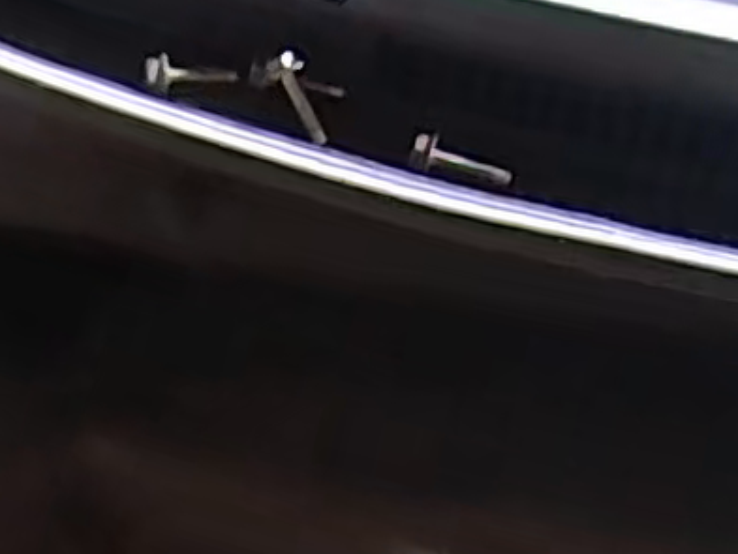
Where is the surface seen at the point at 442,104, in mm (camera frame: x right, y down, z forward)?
(22, -56, 372)

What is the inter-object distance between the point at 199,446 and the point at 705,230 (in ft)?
0.62

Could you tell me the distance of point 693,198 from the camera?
396 mm

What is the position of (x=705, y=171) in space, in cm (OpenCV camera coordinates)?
(10.9, -3.5, 39.3)

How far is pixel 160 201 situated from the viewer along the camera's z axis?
0.39m

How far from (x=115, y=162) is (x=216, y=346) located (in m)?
0.07

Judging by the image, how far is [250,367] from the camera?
40.7 centimetres

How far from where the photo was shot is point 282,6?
33.3 cm

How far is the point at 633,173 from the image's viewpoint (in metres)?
0.40

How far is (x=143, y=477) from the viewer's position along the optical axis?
400mm

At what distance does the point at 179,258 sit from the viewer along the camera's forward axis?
1.277 ft

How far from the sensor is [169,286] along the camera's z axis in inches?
15.36

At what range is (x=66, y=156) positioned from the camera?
0.39m

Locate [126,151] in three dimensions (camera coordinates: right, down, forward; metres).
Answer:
(-0.085, -0.044, 0.386)

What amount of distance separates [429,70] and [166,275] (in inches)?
4.47

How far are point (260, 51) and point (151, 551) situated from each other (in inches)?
7.38

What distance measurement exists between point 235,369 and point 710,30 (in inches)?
7.60
